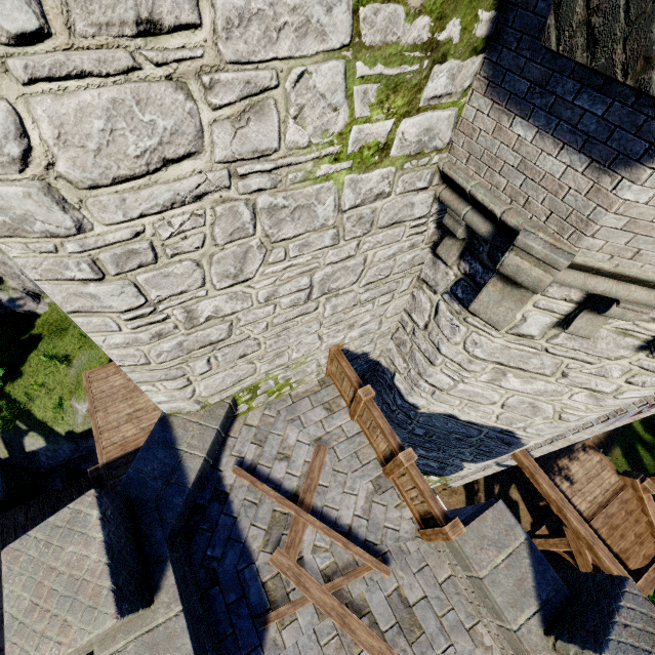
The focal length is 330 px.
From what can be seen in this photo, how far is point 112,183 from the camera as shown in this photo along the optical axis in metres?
2.21

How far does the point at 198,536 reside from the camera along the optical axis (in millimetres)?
5293

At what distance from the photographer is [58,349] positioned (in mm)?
12312

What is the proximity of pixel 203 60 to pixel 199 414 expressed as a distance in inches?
186

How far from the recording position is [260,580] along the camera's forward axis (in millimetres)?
5053

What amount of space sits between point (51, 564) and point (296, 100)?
5.20 metres

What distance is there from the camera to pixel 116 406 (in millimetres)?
10236

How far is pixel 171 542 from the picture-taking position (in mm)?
4563

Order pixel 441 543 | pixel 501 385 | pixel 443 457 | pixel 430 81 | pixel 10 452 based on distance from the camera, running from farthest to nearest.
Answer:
1. pixel 10 452
2. pixel 443 457
3. pixel 501 385
4. pixel 441 543
5. pixel 430 81

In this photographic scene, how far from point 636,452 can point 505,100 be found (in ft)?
68.2

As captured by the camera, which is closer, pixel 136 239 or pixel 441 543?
pixel 136 239

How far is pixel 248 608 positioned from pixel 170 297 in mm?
4765

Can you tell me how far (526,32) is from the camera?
8.43 feet

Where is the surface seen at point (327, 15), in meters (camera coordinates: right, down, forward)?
(0.00, -1.99, 2.09)

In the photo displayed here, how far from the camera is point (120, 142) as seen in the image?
206cm

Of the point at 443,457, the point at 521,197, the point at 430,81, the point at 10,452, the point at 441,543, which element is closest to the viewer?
the point at 430,81

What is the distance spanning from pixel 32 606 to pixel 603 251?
661cm

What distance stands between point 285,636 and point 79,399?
1098 centimetres

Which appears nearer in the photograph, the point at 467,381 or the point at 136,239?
the point at 136,239

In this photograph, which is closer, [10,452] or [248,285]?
[248,285]

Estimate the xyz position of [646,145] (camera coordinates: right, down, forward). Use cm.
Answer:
(219, -125, 225)

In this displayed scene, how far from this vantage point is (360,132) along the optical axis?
287 cm

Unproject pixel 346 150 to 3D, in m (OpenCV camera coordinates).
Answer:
(0.18, -1.59, 2.94)
